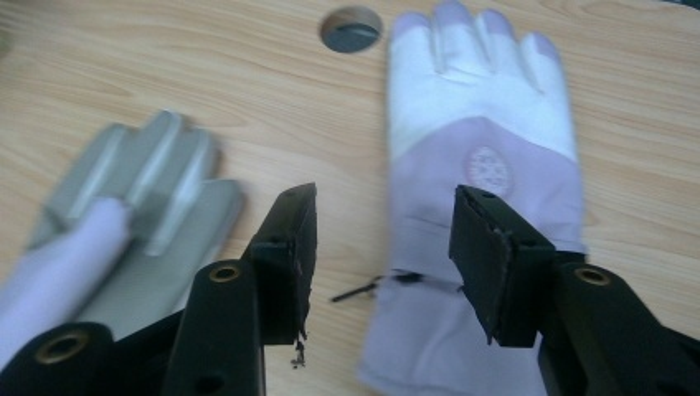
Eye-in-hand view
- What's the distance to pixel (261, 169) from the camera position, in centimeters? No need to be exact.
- I'd say 24 centimeters.
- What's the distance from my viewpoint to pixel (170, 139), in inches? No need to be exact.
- I'd estimate 9 inches.
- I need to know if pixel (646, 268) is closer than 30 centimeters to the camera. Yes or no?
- Yes.
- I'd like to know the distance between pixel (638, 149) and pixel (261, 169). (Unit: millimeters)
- Approximately 238 millimeters.
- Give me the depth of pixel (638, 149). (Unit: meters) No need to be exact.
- The depth is 0.22 meters.
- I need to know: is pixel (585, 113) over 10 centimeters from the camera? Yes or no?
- Yes.
